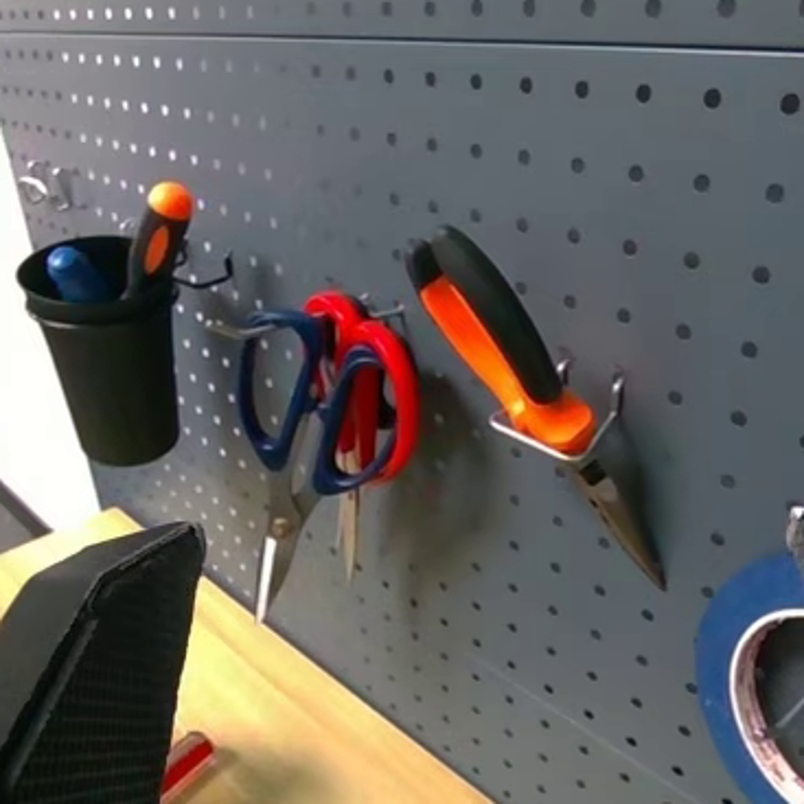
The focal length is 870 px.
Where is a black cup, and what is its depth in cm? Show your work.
Pixel: (112, 349)
Edges: (57, 370), (169, 326)
Span in pixels = sqrt((169 - 57)^2 + (370 - 326)^2) = 120 px
Actual span: about 6.6 cm
Distance from the camera = focal length * actual span / span in pixels = 870 * 6.6 / 120 = 47.9 cm
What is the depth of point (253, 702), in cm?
60.0
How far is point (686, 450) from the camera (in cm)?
30.1
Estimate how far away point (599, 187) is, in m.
0.285
